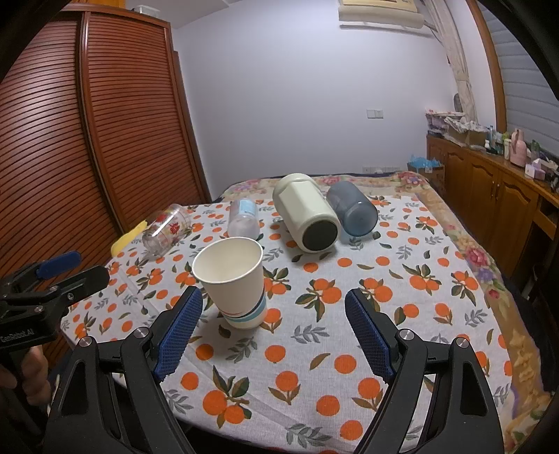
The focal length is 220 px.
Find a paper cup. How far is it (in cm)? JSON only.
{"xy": [227, 267], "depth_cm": 22.6}
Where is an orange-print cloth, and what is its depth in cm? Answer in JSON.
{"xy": [293, 383], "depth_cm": 15.9}
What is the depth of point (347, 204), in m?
0.323
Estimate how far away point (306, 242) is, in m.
0.303
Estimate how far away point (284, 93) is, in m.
1.830
